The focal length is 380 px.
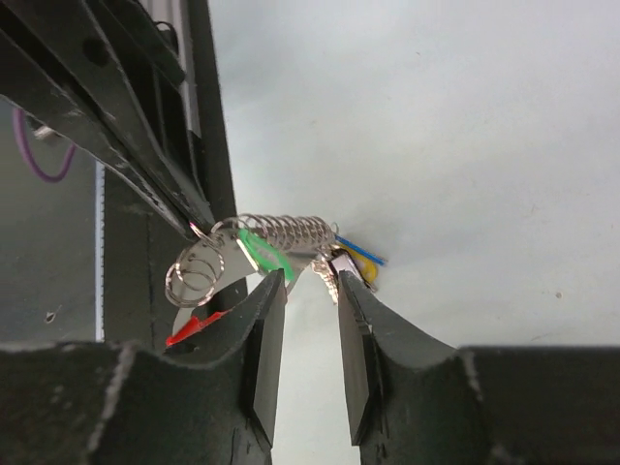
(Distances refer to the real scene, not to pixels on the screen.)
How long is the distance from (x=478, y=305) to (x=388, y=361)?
261 millimetres

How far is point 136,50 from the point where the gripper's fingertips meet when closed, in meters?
0.124

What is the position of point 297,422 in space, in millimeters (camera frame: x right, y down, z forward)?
(-14, 154, 310)

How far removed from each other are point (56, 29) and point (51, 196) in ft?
1.340

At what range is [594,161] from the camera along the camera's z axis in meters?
0.303

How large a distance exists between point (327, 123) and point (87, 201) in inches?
11.51

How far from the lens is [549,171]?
12.22 inches

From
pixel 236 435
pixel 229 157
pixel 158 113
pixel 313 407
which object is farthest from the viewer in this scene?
pixel 229 157

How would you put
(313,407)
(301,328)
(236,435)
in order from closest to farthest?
(236,435) < (313,407) < (301,328)

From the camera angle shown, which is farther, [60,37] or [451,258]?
[451,258]

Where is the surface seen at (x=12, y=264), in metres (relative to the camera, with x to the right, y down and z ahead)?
(-0.357, 0.035, 0.442)

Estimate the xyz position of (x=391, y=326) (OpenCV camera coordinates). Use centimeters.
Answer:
(1.8, 2.2, 8.9)

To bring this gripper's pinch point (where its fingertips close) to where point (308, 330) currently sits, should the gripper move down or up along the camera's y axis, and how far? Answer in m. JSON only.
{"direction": "down", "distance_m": 0.066}

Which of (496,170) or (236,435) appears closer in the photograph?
(236,435)

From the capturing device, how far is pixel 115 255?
403 mm

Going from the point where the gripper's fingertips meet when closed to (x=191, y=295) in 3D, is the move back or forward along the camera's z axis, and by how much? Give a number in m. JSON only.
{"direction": "forward", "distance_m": 0.025}

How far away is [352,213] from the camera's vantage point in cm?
34.7

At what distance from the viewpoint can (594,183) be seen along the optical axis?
29.8 cm

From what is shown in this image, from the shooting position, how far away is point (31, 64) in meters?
0.126

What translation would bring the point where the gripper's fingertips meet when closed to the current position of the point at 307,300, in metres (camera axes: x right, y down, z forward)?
(-0.005, 0.041, 0.187)

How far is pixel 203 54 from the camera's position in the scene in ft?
1.507

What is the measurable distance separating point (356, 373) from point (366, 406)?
0.017 meters

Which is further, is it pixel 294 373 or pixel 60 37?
pixel 294 373

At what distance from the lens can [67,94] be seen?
0.439 ft

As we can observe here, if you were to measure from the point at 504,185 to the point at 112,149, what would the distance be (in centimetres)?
29.3

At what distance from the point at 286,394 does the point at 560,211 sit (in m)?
0.269

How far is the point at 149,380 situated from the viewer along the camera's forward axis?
0.121 ft
